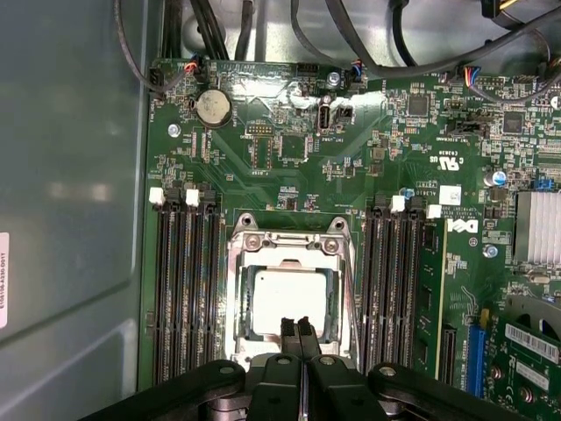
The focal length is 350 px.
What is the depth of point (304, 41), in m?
0.201
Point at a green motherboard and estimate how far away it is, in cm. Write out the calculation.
Position in the image: (396, 177)
Edges: (144, 220), (516, 248)
Apparent size = sqrt((516 - 144)^2 + (248 - 220)^2) = 373 px
Actual size: about 22.9 cm
Depth = focal length * actual size / apparent size = 350 * 22.9 / 373 = 21.5 cm
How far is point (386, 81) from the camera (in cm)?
21.1
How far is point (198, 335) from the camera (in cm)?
21.3
